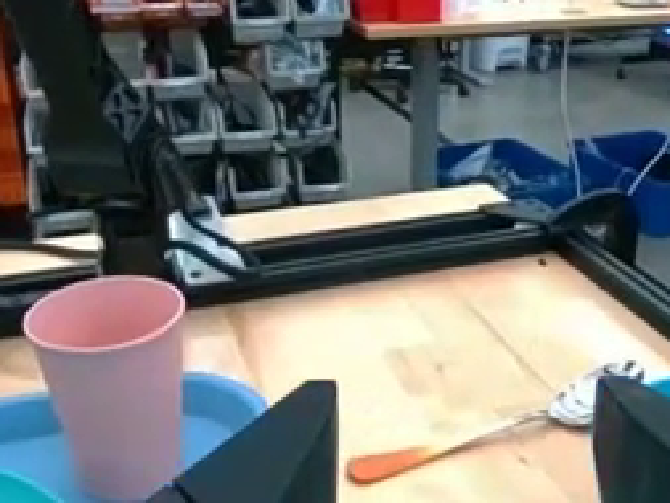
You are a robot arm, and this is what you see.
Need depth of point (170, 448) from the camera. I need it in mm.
Approximately 482 mm.
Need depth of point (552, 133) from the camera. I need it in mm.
Approximately 3509 mm.
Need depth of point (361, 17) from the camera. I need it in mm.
Approximately 2293 mm.
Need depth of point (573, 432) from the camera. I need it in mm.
Approximately 525 mm.
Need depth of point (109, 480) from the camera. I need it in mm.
Approximately 470 mm.
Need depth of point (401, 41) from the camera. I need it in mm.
Approximately 2314 mm.
